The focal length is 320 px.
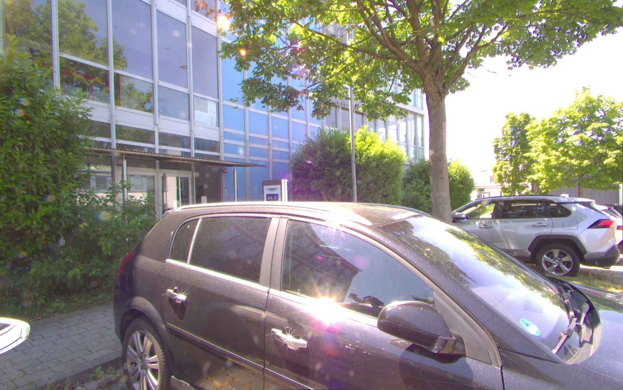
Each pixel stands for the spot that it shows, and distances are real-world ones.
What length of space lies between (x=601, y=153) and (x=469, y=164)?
39.4 feet

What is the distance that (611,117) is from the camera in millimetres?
18443

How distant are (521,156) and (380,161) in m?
20.5

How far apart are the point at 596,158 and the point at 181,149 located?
23.0 m

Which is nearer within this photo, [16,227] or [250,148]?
[16,227]

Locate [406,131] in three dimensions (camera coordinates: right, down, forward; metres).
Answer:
(6.52, -4.57, 21.93)

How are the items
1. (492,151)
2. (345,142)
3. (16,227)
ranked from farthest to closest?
(492,151) > (345,142) > (16,227)

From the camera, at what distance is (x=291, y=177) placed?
14.3 metres

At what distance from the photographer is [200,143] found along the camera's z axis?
11934 millimetres

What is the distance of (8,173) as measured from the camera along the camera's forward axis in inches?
151

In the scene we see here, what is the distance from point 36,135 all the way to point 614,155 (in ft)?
82.0

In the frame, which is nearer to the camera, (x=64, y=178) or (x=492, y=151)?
(x=64, y=178)

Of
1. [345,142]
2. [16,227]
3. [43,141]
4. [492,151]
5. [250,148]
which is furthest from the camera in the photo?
[492,151]

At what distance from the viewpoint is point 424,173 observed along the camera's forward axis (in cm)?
1772

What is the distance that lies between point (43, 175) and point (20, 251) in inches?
39.0

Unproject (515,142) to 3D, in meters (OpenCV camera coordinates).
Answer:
(15.87, -4.39, 24.80)

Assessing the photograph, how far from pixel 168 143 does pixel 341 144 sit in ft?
20.4

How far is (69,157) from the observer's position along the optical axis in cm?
467

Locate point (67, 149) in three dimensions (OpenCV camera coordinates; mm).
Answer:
(-3689, -742, 4815)

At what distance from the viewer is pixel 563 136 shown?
66.5 ft

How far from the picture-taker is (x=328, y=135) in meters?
11.6

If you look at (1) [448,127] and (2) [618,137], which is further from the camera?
(2) [618,137]

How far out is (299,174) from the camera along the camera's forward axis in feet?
37.6
